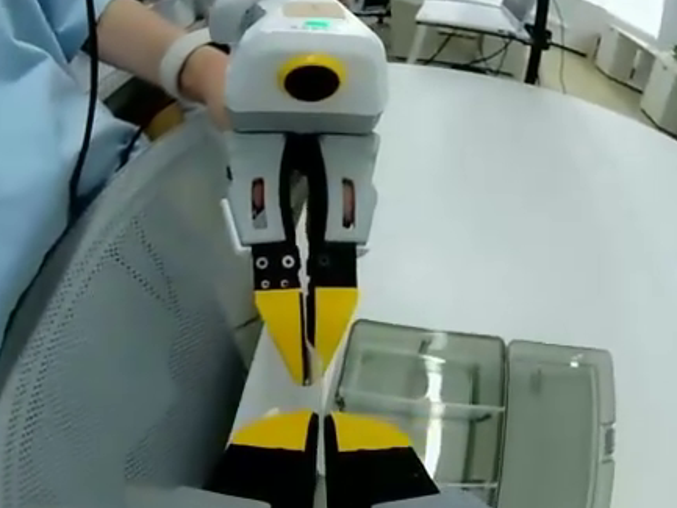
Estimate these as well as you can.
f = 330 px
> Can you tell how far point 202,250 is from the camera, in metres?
0.292 metres.
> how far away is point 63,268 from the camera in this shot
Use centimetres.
16.9 centimetres.
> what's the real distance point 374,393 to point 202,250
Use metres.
0.199 metres.
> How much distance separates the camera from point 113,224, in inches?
8.1 inches.
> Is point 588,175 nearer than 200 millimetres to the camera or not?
No.
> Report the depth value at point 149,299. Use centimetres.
23.7 centimetres.
